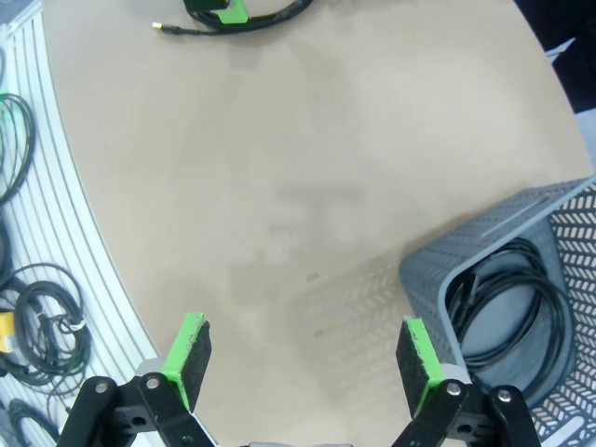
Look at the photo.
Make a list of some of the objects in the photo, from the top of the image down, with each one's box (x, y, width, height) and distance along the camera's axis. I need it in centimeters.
- coiled black cable: [154, 0, 159, 35]; 30.4 cm
- coiled black cable: [0, 93, 36, 113]; 46.2 cm
- gray plastic basket: [400, 178, 196, 269]; 30.5 cm
- coiled black cable: [446, 238, 125, 163]; 29.7 cm
- coiled black cable: [0, 263, 91, 144]; 47.3 cm

